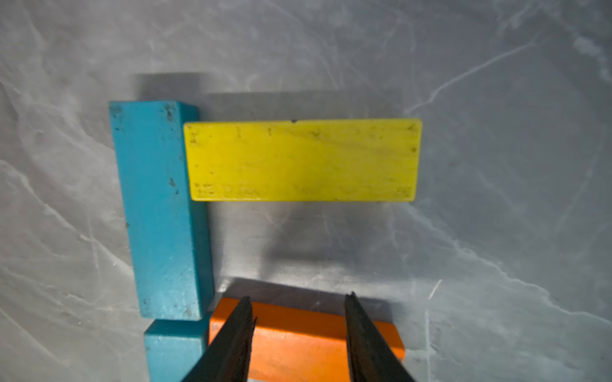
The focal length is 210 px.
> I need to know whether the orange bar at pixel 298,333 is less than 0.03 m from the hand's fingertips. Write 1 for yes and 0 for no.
1
